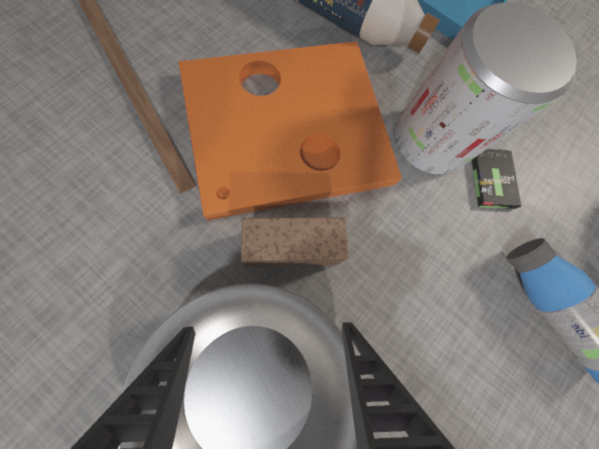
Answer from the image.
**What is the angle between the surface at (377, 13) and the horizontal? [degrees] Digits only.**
60

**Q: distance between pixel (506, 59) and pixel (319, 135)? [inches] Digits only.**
5.3

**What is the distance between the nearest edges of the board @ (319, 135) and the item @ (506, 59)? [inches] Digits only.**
0.5

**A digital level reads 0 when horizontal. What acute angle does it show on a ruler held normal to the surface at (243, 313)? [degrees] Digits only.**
56

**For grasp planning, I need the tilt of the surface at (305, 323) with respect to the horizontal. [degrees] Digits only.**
42

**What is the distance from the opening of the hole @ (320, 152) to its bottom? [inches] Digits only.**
0.5

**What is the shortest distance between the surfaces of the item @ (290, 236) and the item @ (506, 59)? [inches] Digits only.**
3.8

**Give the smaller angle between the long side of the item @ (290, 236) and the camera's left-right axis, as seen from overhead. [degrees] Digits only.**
2

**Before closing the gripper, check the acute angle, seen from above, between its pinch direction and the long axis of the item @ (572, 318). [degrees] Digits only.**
57

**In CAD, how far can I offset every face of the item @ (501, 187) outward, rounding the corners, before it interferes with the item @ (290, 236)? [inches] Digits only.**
5.4

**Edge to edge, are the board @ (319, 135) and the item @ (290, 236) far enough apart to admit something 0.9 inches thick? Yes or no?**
no

